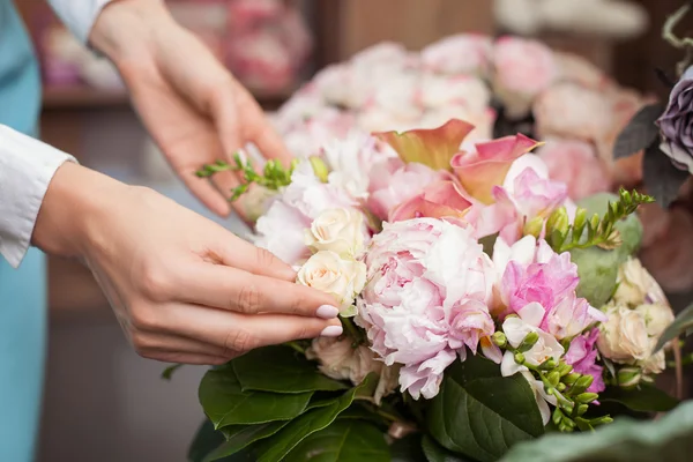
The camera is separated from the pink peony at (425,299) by 24.9 in.
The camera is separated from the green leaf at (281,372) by 26.9 in.
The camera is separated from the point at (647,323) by 27.3 in.
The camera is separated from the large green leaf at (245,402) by 26.1 in.
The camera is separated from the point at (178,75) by 35.7 in.
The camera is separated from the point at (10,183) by 27.4 in.
